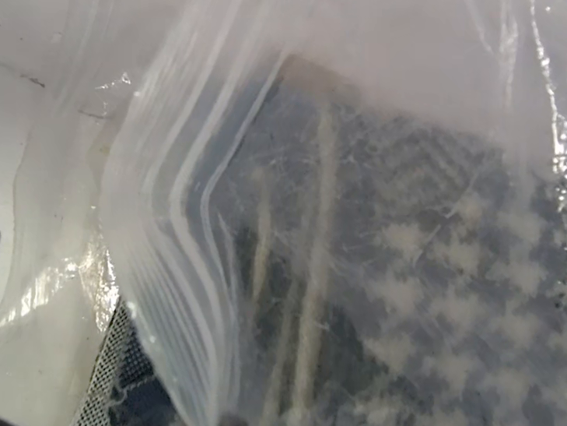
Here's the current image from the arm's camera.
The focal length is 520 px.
**What depth would a depth sensor at the camera report for pixel (6,77), in inches? A rough figure will do. Reply in plain English.**
12 inches from the camera.

**I'd like the distance from the camera to pixel (67,349). Give it in inches. A rough figure will do. Reply in plain English.**
12 inches or so.

**Tell me how far into the scene pixel (21,180) sits, measured from the camera. Give it in inches. A rough figure will do. Reply in plain English.**
About 12 inches from the camera.

**distance from camera to pixel (34,82), in inches? A rough figure will do. Reply in plain English.**
That's 12 inches.

**Give me the range from the camera to pixel (7,255). Give it in inches. A rough figure will do. Reply in plain English.**
11 inches or so.

